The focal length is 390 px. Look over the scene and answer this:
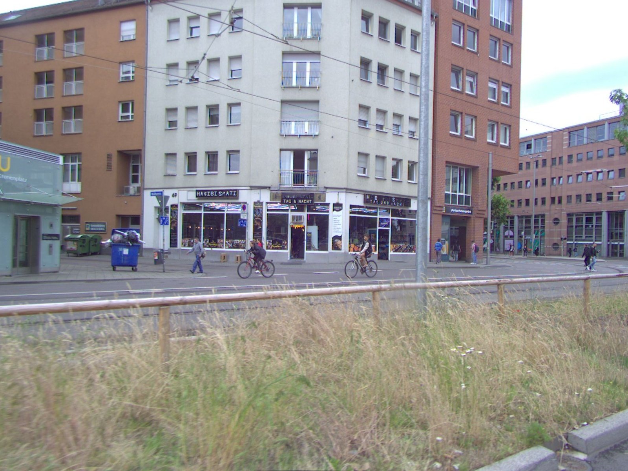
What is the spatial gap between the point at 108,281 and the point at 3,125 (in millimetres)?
27376

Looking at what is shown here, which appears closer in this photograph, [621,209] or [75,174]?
[75,174]

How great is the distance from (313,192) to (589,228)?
2225 inches

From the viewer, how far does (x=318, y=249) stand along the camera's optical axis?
79.8ft

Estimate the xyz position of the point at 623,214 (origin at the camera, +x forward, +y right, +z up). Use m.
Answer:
(57.20, 44.92, 2.93)

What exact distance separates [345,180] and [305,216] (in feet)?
10.9

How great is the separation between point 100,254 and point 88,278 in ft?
43.6

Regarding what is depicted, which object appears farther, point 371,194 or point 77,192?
point 77,192

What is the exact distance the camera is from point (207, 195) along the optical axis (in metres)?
25.2

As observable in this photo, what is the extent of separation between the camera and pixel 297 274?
15525mm

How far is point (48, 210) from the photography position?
48.6 ft

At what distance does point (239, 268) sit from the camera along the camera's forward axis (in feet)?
60.1

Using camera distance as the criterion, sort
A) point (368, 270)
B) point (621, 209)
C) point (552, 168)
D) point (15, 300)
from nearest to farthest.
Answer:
1. point (15, 300)
2. point (368, 270)
3. point (621, 209)
4. point (552, 168)

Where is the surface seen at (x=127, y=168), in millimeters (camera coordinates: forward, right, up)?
(28643, -13970, 4814)

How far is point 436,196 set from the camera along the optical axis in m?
28.6

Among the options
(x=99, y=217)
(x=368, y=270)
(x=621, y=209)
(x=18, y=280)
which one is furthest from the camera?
(x=621, y=209)

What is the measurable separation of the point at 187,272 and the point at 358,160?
44.7 ft

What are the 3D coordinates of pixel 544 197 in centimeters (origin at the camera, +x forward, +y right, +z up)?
(6668, 3917, 620)

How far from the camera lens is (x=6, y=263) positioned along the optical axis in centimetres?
1332

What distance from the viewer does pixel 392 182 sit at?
26.4 m

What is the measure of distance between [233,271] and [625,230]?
63.3 metres

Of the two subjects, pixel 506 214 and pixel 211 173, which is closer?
pixel 211 173

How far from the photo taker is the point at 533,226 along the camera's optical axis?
68.5 metres
